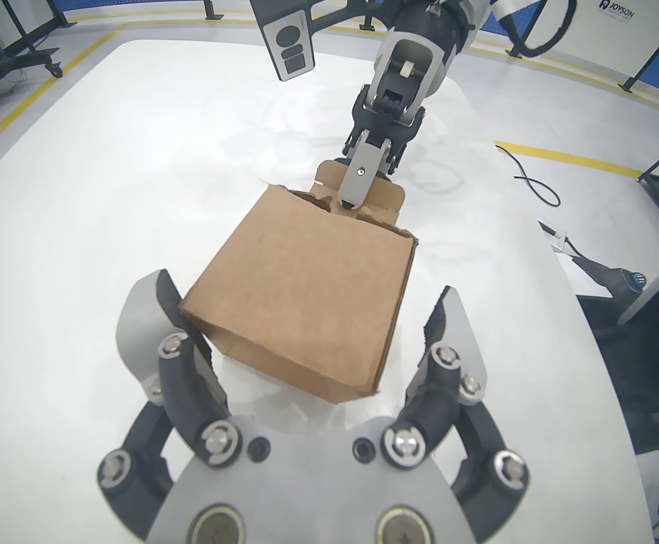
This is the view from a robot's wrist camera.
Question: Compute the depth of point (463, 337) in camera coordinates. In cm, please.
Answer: The camera sees point (463, 337) at a depth of 9.3 cm.

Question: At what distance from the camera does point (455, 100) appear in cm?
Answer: The camera sees point (455, 100) at a depth of 37.9 cm.

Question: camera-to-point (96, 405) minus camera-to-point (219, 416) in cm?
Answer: Point (96, 405) is farther from the camera than point (219, 416) by 7.1 cm.

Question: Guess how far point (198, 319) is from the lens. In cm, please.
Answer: The range from the camera to point (198, 319) is 9.1 cm.

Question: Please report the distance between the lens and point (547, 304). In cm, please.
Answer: The estimated depth of point (547, 304) from the camera is 20.4 cm.

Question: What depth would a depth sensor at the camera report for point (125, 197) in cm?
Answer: The distance from the camera to point (125, 197) comes out to 21.6 cm.

